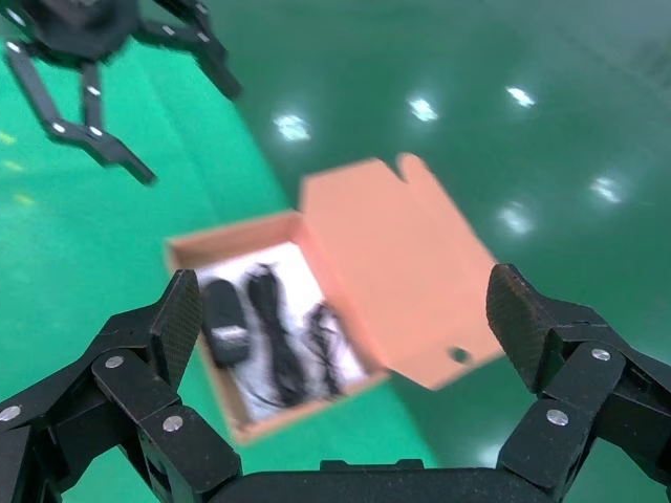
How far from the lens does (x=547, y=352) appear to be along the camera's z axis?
0.383ft

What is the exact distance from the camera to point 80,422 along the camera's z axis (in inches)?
3.54

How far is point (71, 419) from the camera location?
8.8 centimetres

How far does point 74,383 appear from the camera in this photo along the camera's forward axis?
0.093 metres

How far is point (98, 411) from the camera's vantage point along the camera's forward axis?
3.63 inches

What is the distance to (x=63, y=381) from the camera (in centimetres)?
9.3

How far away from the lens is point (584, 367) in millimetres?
96

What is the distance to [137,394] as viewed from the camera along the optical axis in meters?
0.087

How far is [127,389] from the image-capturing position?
3.50 inches
